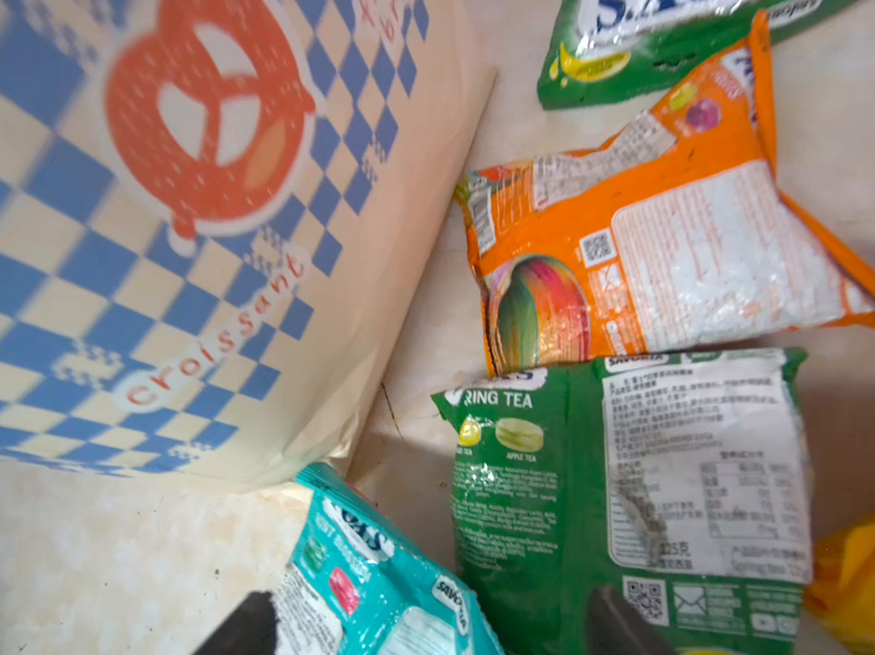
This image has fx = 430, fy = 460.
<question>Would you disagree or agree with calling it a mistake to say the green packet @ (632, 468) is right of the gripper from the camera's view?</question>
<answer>disagree</answer>
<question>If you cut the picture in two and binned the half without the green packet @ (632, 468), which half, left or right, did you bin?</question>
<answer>left</answer>
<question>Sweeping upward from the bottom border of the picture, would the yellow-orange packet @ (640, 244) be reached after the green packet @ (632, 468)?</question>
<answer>yes</answer>
